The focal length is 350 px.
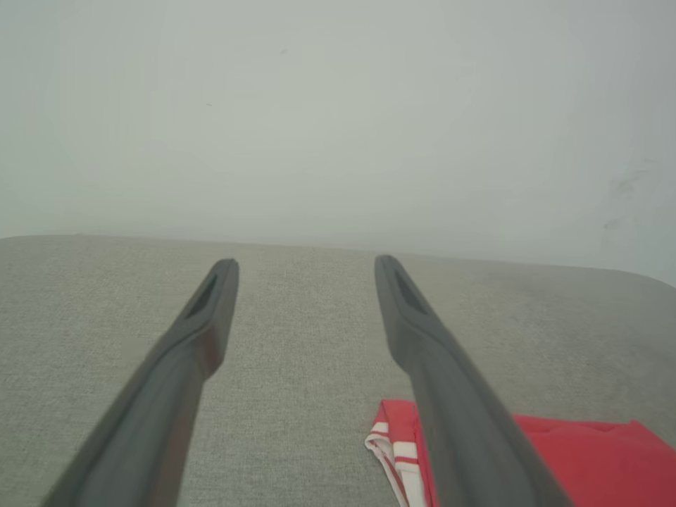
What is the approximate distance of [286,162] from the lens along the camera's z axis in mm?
615

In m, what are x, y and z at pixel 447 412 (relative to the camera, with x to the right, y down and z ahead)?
(0.020, 0.029, 0.064)

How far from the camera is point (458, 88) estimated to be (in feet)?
1.939

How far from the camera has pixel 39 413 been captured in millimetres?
231

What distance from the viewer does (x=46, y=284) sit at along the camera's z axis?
35.1 cm

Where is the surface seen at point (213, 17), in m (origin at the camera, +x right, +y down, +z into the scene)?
(-0.186, -0.355, 0.492)

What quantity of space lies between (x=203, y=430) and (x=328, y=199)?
0.483m

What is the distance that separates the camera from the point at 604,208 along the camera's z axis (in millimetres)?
756

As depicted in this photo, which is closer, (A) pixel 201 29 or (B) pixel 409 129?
(A) pixel 201 29

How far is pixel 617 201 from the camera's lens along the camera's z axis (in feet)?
2.466

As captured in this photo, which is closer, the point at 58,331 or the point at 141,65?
the point at 58,331

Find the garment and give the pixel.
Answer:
[585, 458]

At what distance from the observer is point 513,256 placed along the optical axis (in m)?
0.788

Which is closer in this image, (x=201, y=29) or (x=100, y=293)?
(x=100, y=293)

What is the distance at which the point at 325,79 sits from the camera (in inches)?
21.90

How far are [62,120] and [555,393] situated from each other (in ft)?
2.518

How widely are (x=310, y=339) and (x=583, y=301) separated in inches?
15.10

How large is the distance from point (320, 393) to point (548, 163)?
655 millimetres
